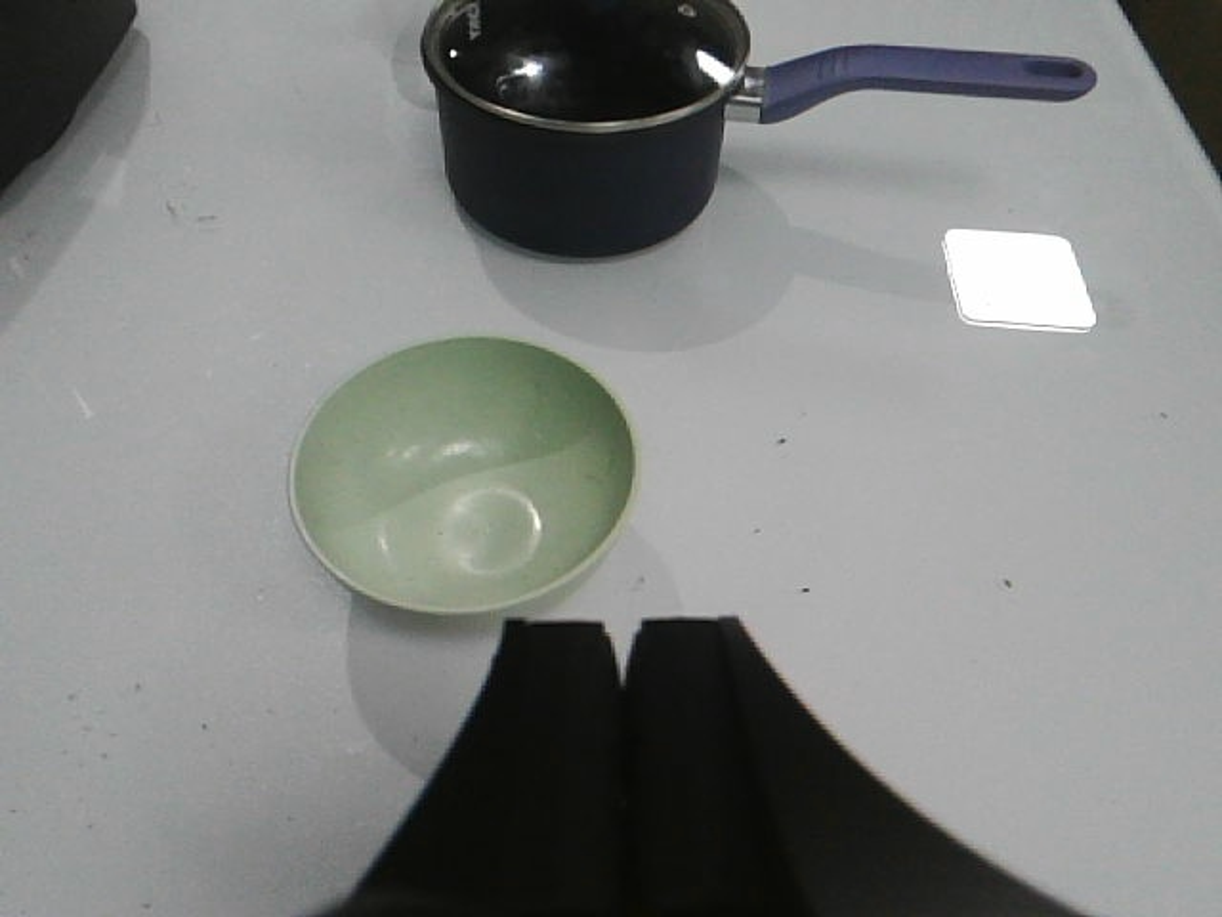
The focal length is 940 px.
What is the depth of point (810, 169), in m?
0.589
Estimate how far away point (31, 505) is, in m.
0.412
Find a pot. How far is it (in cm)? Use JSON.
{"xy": [583, 109], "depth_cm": 49.6}
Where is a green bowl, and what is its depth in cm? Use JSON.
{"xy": [464, 472], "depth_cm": 43.6}
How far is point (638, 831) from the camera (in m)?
0.087
